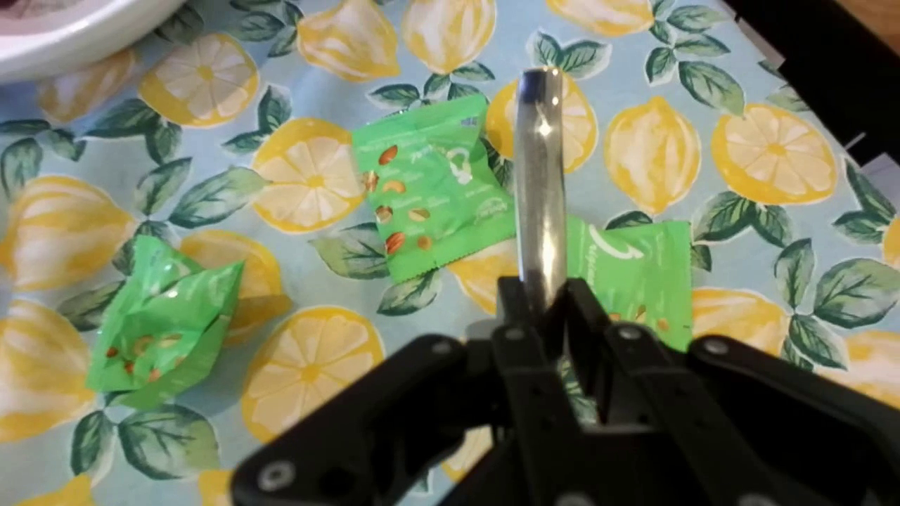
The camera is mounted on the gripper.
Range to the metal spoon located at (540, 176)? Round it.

16 cm

